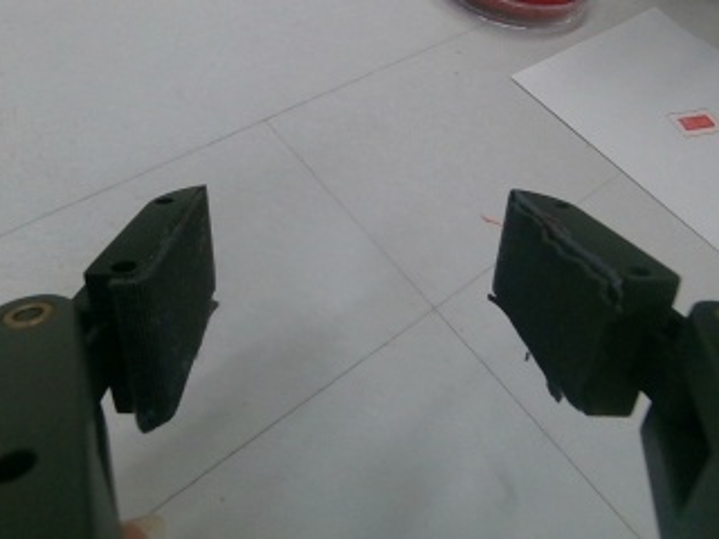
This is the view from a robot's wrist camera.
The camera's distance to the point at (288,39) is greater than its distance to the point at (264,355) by 6.9 centimetres.
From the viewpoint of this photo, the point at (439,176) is 17.6 centimetres away.
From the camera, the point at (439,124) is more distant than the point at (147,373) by 11.5 centimetres.
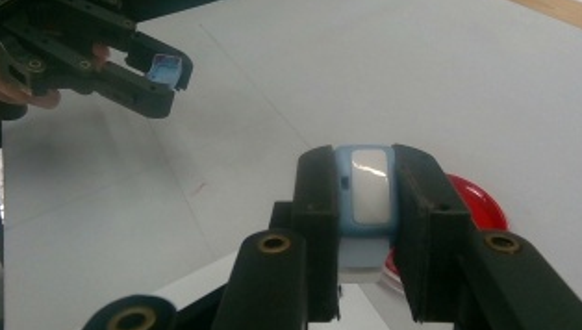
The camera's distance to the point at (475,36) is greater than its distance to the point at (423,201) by 29.6 centimetres.
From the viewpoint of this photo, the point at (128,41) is 26.0 centimetres away.
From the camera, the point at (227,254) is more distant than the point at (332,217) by 16.2 centimetres.
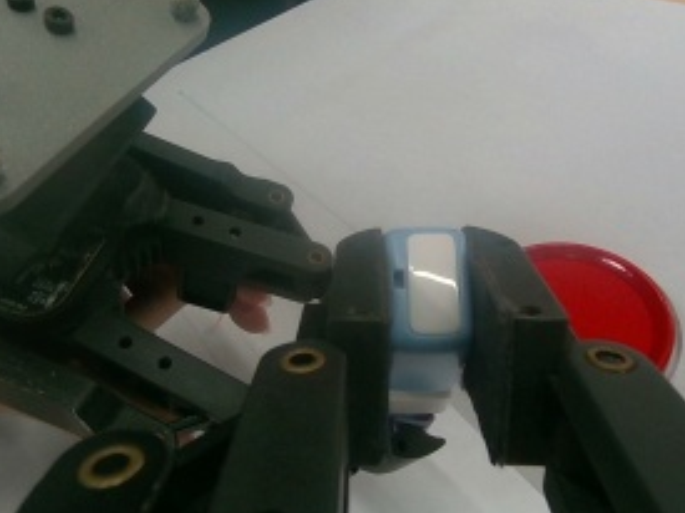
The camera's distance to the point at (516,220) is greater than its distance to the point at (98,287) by 12.7 centimetres.
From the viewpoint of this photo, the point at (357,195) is 30.0 centimetres away.
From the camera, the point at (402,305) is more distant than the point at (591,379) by 2.6 centimetres.
